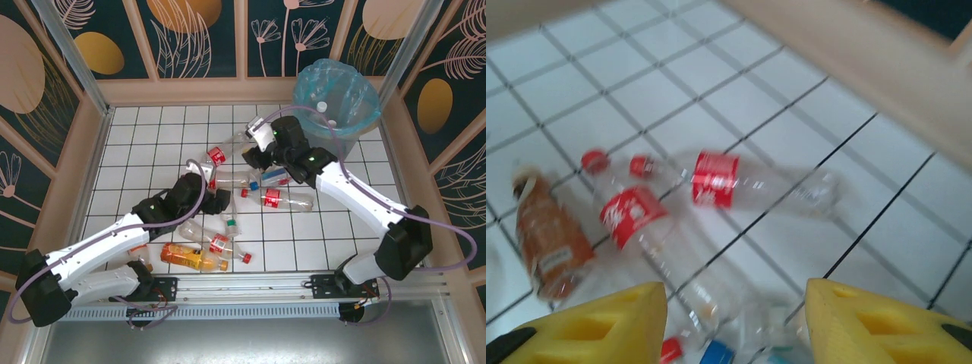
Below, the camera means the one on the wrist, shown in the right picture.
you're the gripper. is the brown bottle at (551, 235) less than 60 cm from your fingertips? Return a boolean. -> True
